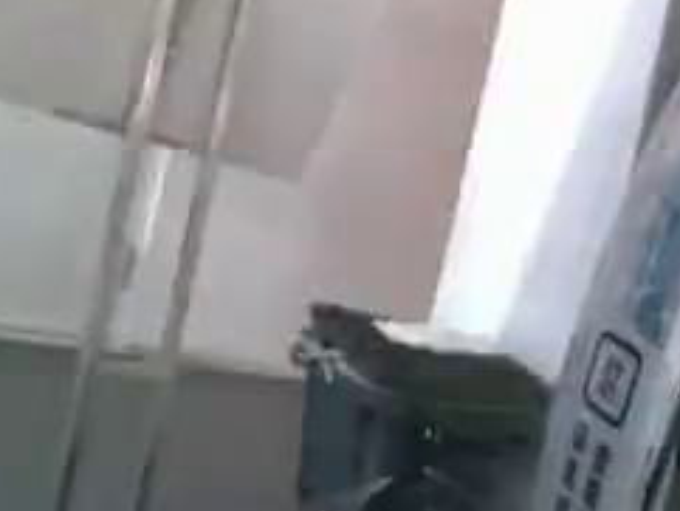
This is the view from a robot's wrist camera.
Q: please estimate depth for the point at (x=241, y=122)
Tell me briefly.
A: About 5.3ft from the camera.
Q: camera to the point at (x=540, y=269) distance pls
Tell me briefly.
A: Roughly 5.7ft from the viewpoint.
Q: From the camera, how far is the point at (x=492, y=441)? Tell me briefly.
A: I'd estimate 5.3ft.
